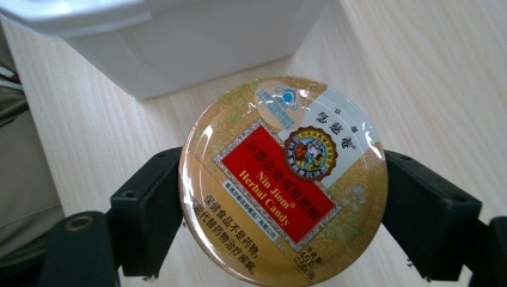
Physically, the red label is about 3.3 cm in length.
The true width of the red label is 1.3 cm.
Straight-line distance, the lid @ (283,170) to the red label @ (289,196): 0.8 cm.
